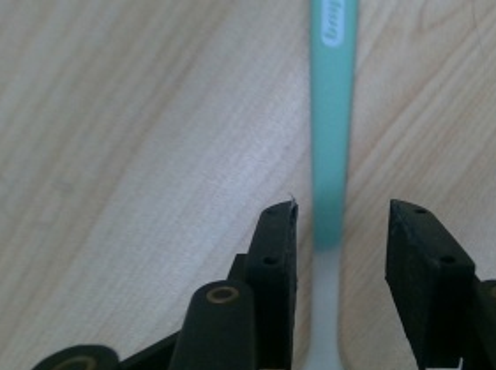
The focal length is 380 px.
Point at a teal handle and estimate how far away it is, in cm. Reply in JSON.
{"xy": [325, 159], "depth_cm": 12.7}
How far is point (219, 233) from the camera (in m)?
0.133
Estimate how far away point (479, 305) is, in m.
0.069
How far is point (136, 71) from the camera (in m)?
0.131
